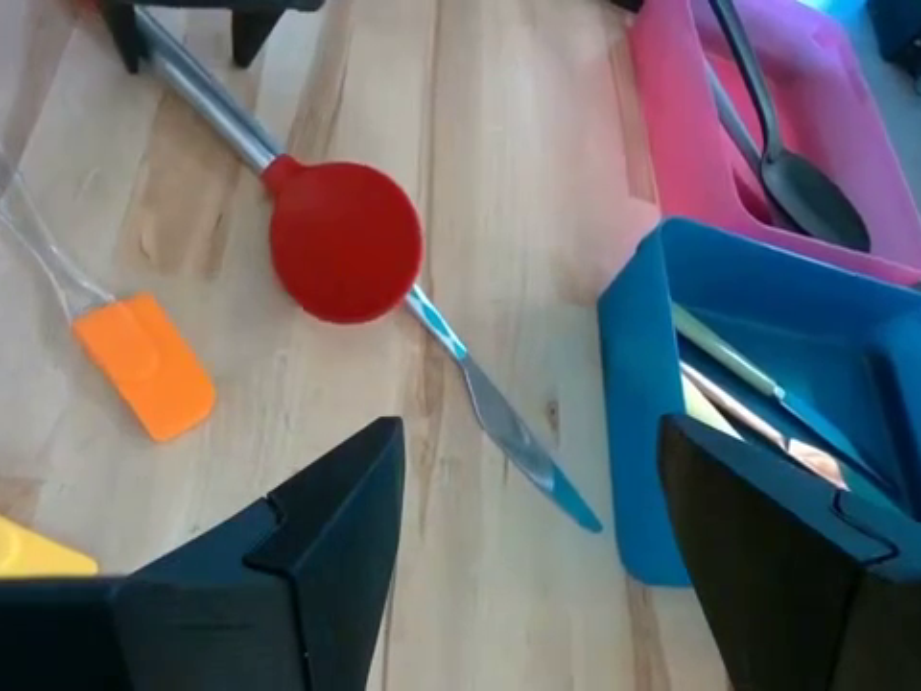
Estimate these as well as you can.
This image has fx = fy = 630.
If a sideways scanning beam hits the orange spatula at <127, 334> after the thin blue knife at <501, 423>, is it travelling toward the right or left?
left
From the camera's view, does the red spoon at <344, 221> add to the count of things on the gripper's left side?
yes
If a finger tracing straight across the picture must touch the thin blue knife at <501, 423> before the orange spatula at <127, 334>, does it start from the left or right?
right
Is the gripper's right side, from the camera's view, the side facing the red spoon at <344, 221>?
no
